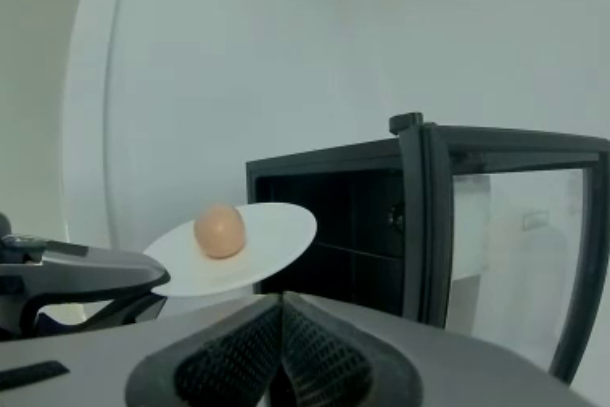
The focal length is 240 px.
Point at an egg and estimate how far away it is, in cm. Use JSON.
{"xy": [219, 230], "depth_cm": 15.9}
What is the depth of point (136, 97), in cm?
55.5
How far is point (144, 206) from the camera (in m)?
0.553
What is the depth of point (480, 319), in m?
0.542
